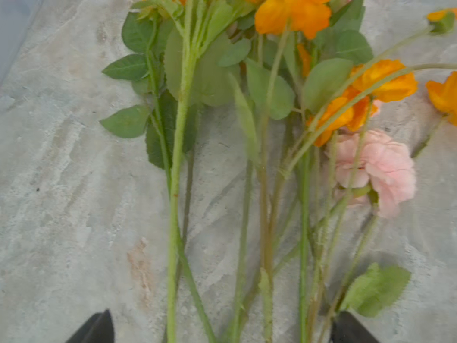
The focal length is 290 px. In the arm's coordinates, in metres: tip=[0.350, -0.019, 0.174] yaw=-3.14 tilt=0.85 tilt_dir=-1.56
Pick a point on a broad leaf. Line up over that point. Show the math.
Broad leaf: at (126, 123)
Where the gripper would land: (221, 304)
Error right in the picture ~ -0.097 m
Error up in the picture ~ 0.157 m
Picture right, in the arm's axes = (cos(yaw), sin(yaw)) = (cos(-3.14), sin(-3.14)) = (-1.000, -0.002)
Picture up, in the arm's axes = (-sin(yaw), cos(yaw)) = (0.002, -1.000)
Move = error right * picture right + error up * picture up = -0.097 * (-1.000, -0.002) + 0.157 * (0.002, -1.000) = (0.097, -0.157) m
Target = tip + move = (0.350, -0.019) + (0.097, -0.157) = (0.447, -0.176) m
Length of the move = sqrt(0.097**2 + (-0.157)**2) = 0.185 m
Already lined up (within 0.02 m)? 0.185 >= 0.02, so no
